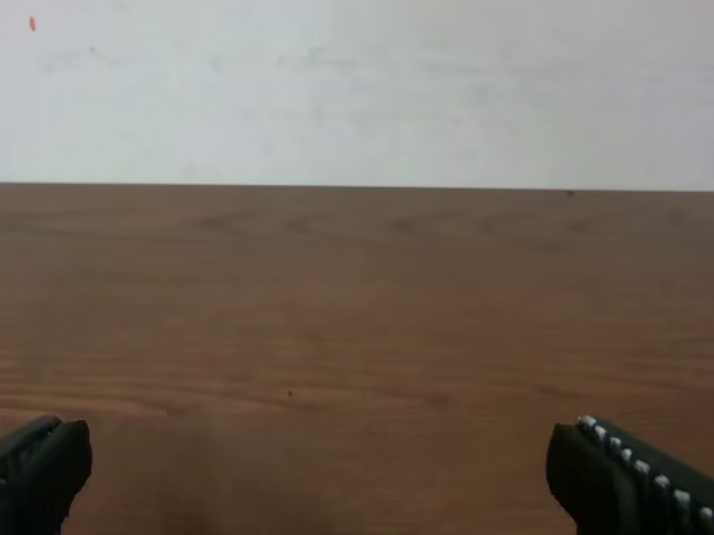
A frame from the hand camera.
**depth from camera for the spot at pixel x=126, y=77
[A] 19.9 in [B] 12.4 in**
[A] 19.9 in

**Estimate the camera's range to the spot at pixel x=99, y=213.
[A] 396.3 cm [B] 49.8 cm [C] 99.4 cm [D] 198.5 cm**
[B] 49.8 cm

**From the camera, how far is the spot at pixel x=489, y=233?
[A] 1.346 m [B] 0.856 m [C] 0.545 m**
[C] 0.545 m

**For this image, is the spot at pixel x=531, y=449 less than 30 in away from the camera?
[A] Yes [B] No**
[A] Yes

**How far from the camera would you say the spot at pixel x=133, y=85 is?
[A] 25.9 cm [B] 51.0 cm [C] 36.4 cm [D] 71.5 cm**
[B] 51.0 cm

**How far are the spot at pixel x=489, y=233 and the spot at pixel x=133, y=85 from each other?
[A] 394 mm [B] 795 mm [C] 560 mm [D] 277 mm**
[A] 394 mm

